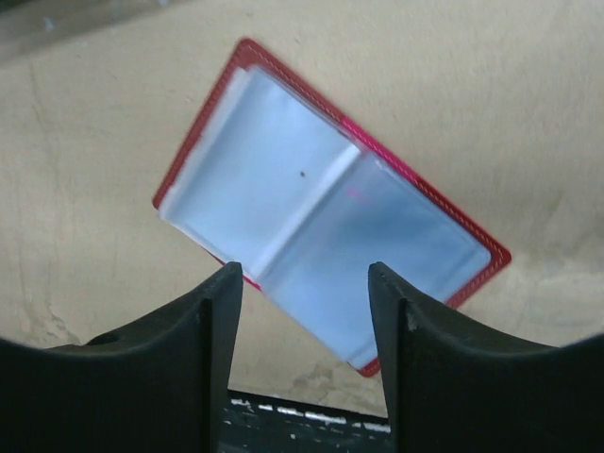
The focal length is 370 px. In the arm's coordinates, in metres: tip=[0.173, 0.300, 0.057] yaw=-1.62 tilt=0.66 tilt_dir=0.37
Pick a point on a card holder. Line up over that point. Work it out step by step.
Card holder: at (277, 184)
Going straight down, the gripper lands at: (329, 241)
Gap right in the image ~ -0.025 m
Gap up in the image ~ 0.028 m
Image right, in the arm's axes = (cos(yaw), sin(yaw)) = (cos(-1.62), sin(-1.62)) = (-0.049, -0.999)
Image up, in the arm's axes = (-sin(yaw), cos(yaw)) = (0.999, -0.049)
Move = gap right * image right + gap up * image up = -0.025 * (-0.049, -0.999) + 0.028 * (0.999, -0.049) = (0.029, 0.024) m
Goal = tip + move = (0.173, 0.300) + (0.029, 0.024) = (0.202, 0.324) m
Length of the move = sqrt(0.029**2 + 0.024**2) = 0.038 m
Lined up to begin with (within 0.02 m)? 0.038 >= 0.02, so no
